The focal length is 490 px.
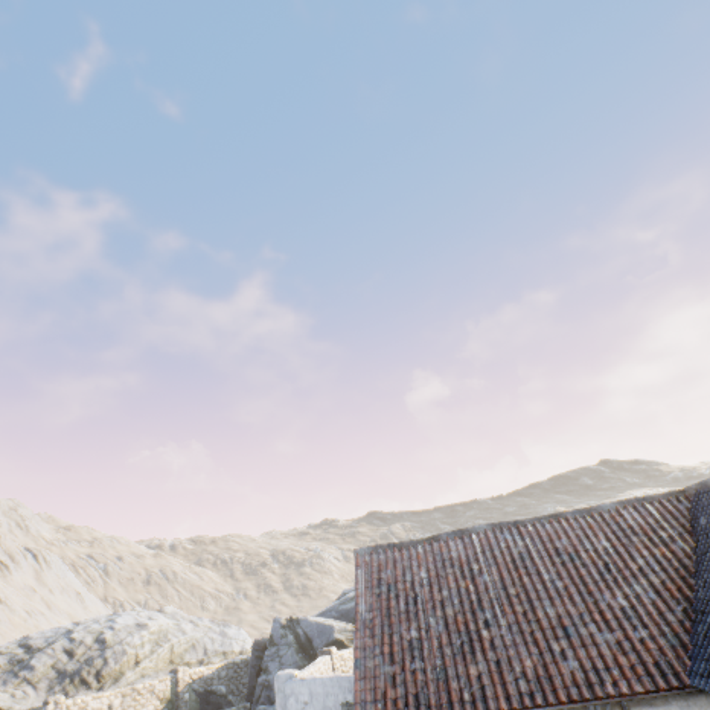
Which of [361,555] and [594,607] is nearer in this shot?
[594,607]

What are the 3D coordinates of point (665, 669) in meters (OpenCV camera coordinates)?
(4.92, 5.04, 7.72)

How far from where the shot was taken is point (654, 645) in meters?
8.18

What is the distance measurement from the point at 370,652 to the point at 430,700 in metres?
1.53

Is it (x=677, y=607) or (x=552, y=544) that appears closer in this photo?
(x=677, y=607)

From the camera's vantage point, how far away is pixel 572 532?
11.0 m

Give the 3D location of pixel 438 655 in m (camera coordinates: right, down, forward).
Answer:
(1.53, 5.62, 8.84)

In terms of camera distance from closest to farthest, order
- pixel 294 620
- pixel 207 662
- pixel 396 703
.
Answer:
pixel 396 703
pixel 294 620
pixel 207 662

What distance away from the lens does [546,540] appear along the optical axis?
10.9m

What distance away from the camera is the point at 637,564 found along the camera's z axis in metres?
9.77

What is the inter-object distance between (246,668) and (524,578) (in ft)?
75.5

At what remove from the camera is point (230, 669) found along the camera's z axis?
25.5 metres

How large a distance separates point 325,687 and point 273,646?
39.3 ft

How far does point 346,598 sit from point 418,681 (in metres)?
22.6

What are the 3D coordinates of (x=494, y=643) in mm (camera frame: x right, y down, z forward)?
(2540, 5333, 8790)

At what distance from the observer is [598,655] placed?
8217 millimetres

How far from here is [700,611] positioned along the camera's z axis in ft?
27.1

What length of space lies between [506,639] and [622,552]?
10.6ft

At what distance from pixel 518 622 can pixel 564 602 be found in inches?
38.7

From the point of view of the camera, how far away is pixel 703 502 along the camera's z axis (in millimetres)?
10240

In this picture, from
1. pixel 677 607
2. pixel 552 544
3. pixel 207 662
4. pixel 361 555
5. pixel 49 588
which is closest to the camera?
pixel 677 607

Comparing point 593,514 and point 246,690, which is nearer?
point 593,514

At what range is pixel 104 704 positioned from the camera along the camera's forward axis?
1998 centimetres
